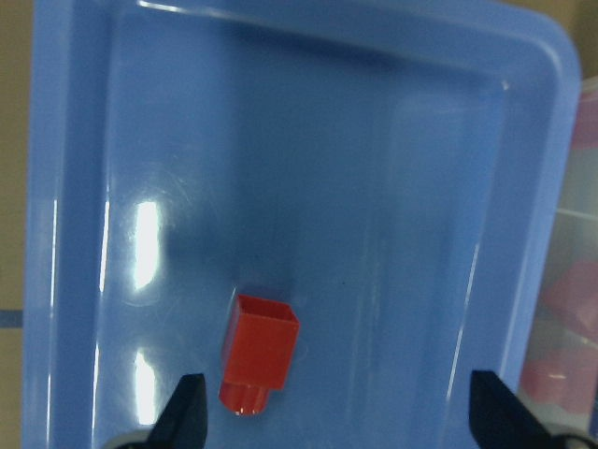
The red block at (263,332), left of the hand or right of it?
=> Left
